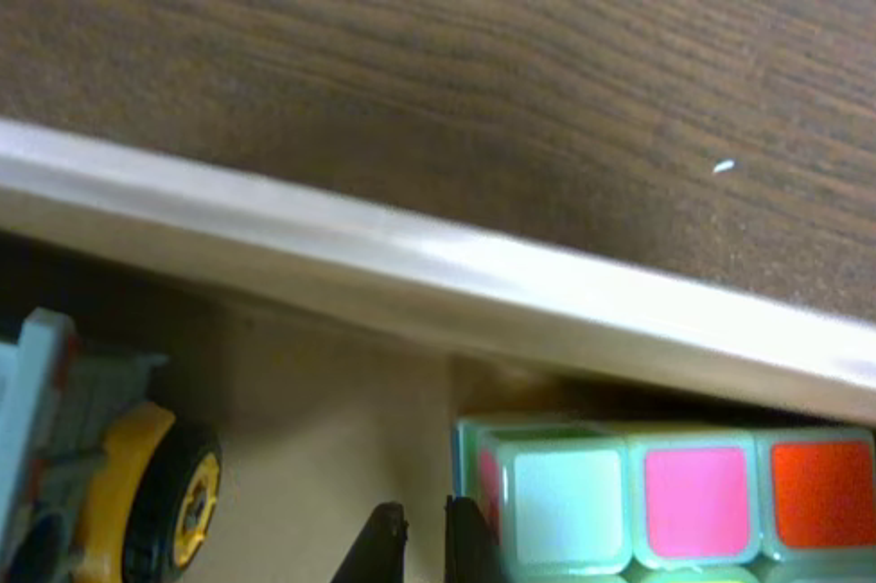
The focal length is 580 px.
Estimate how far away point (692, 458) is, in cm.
10.0
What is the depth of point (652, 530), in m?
0.098
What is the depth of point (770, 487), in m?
0.101
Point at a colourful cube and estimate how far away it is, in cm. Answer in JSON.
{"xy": [817, 460], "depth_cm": 10.1}
